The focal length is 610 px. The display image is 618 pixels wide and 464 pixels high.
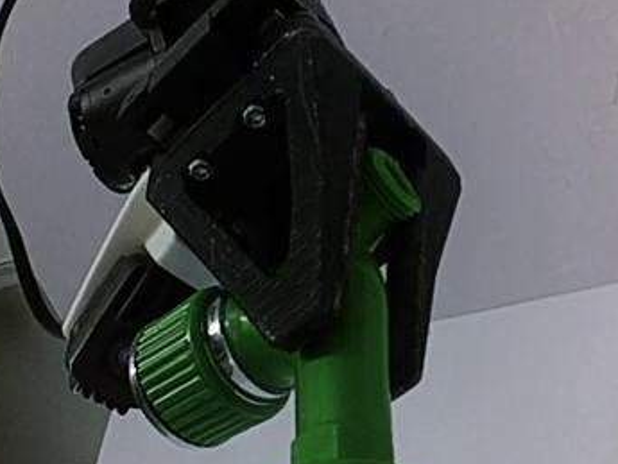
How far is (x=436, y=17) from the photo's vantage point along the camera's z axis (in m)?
0.662

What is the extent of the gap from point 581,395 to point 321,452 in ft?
2.212

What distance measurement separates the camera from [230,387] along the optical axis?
14.8cm

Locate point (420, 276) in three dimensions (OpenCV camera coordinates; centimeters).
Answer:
(2.6, 1.1, 14.3)

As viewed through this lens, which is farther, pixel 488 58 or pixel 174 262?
pixel 488 58

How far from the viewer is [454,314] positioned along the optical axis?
2.852 ft

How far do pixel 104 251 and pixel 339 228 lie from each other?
11.4 cm

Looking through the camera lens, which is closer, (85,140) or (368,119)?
(368,119)

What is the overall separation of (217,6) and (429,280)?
0.324ft

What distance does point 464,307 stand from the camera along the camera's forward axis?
2.828 ft

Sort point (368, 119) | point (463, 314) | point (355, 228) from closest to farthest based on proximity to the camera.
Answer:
point (355, 228), point (368, 119), point (463, 314)

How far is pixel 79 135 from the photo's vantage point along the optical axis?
256mm

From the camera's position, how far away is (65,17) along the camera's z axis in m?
0.670

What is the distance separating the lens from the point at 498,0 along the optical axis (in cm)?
64.4

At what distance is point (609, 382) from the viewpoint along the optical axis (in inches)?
26.28

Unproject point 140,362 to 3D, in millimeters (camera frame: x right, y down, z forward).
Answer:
(-45, 34, 155)

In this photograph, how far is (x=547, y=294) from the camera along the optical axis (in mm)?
833

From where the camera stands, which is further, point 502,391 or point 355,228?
point 502,391

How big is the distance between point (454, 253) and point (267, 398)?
2.306 feet

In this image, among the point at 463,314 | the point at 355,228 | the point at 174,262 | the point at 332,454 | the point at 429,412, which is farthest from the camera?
the point at 463,314

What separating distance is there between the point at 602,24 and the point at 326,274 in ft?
2.213

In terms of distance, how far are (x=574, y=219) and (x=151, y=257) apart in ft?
2.369

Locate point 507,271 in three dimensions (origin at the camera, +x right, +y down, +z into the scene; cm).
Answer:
(27.8, 5.4, 82.1)
